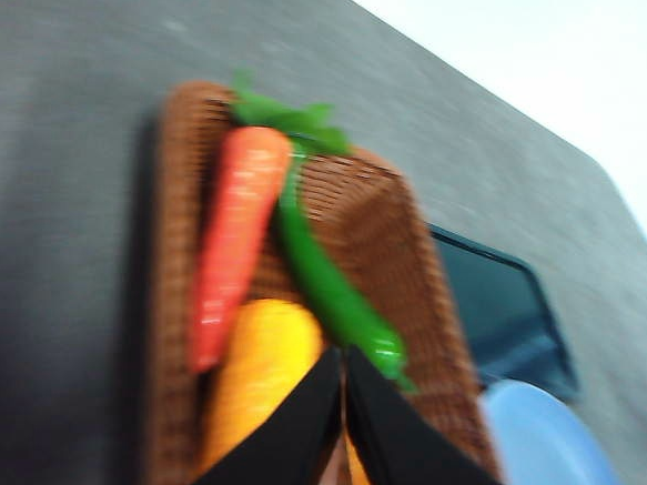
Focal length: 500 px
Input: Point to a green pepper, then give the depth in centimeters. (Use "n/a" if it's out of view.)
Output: column 329, row 289, 31 cm
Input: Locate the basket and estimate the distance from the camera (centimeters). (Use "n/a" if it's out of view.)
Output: column 367, row 226, 39 cm
